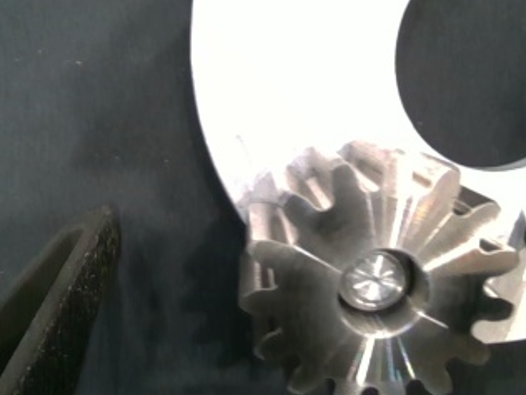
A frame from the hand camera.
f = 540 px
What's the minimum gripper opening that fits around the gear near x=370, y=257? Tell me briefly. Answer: The gear near x=370, y=257 is roughly 0.046 m across.
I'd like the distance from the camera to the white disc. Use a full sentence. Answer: In camera coordinates, the white disc has a depth of 0.114 m.
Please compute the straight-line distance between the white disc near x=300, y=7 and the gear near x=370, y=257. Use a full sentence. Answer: The direct distance between the white disc near x=300, y=7 and the gear near x=370, y=257 works out to 0.056 m.
